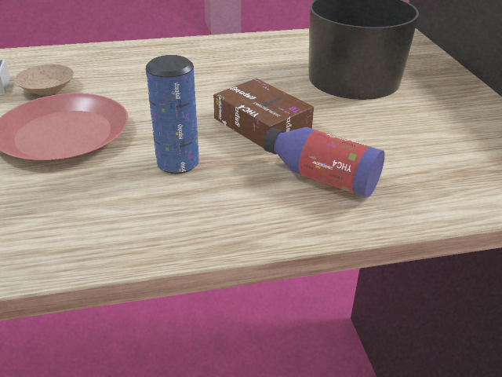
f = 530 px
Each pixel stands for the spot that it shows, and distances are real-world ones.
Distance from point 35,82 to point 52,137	17 centimetres
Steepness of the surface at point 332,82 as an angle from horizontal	86 degrees
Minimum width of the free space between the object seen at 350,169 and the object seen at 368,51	18 centimetres
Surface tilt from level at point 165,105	90 degrees
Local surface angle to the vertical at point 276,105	90 degrees
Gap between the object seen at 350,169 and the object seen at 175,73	8 centimetres
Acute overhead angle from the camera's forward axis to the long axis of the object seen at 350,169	59 degrees
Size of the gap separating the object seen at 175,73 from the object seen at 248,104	8 centimetres
